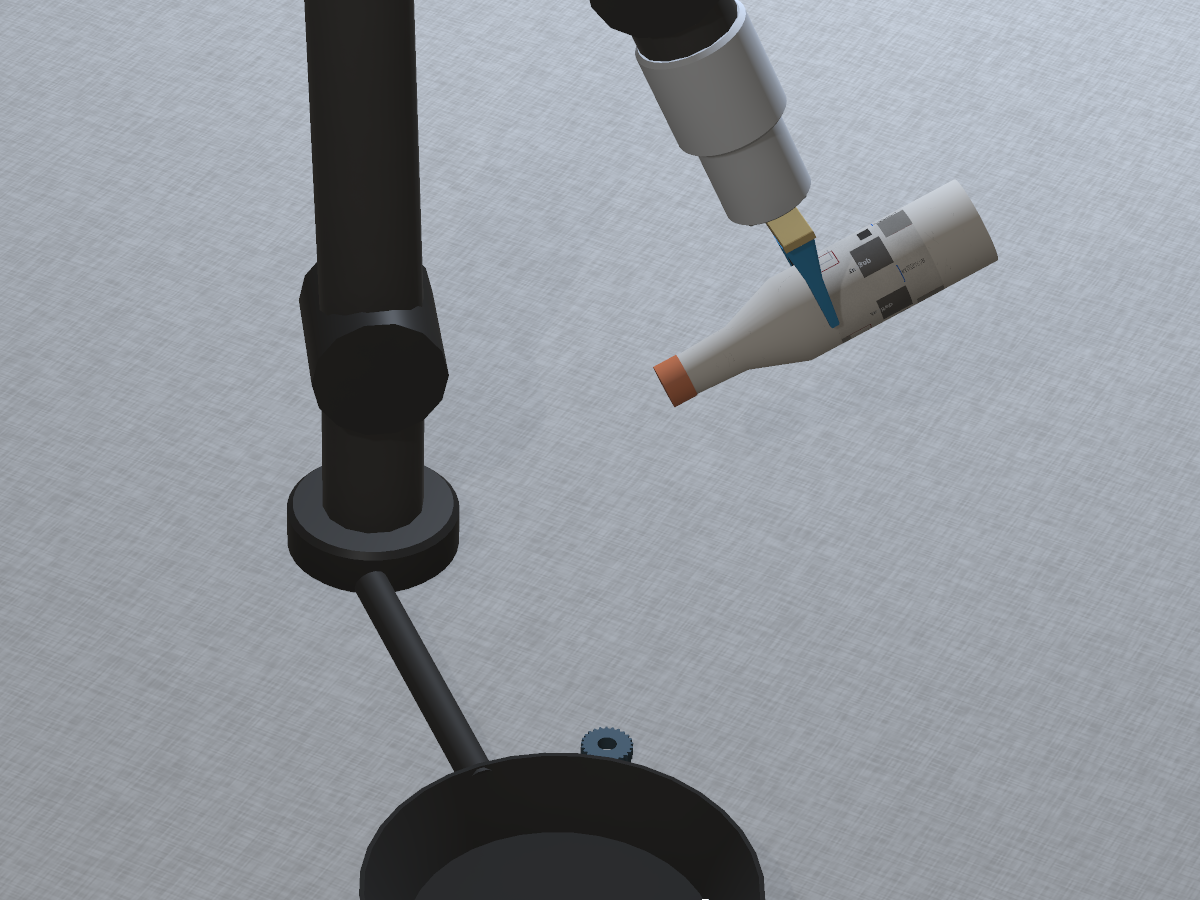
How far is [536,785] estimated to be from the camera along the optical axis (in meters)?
2.62

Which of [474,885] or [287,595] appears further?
[287,595]

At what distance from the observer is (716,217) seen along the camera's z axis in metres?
3.18

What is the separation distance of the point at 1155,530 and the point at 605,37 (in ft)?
2.38

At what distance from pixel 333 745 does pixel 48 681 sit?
19.3cm

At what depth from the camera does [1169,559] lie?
2.86 m

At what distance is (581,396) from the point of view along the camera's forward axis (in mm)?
2993

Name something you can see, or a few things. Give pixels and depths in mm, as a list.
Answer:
- bottle (855, 289): 2755 mm

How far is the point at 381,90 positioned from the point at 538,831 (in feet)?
1.52

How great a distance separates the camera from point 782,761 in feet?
8.81

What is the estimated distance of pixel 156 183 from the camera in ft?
10.48

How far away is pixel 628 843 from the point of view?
2.61 metres

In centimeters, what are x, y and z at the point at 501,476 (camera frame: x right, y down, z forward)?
(-6.7, 1.8, 291.5)

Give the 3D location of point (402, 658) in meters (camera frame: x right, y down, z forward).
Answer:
(-0.123, 0.130, 2.664)

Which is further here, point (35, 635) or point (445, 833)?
point (35, 635)

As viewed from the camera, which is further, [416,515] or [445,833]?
[416,515]

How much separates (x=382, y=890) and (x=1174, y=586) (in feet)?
2.03

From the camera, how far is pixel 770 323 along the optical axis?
2.76m
